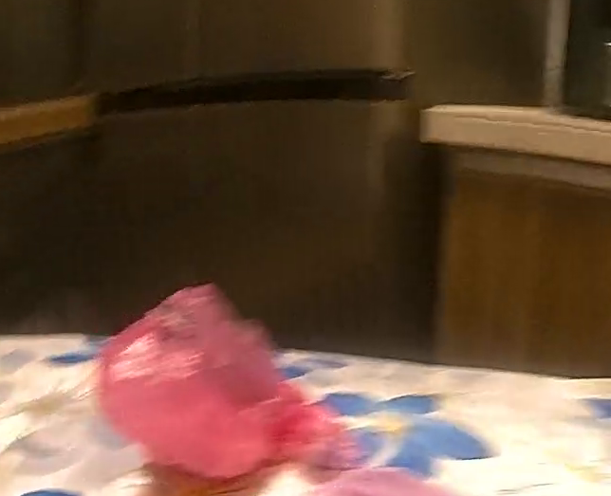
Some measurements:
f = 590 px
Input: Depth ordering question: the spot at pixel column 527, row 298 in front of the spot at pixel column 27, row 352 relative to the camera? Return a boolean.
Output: False
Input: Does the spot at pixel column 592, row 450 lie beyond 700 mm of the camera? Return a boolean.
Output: False
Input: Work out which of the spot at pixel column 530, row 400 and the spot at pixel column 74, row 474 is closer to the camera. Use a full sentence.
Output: From the camera's viewpoint, the closer of the spot at pixel column 530, row 400 and the spot at pixel column 74, row 474 is the spot at pixel column 74, row 474.
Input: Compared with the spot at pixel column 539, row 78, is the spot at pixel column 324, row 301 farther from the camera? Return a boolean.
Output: False
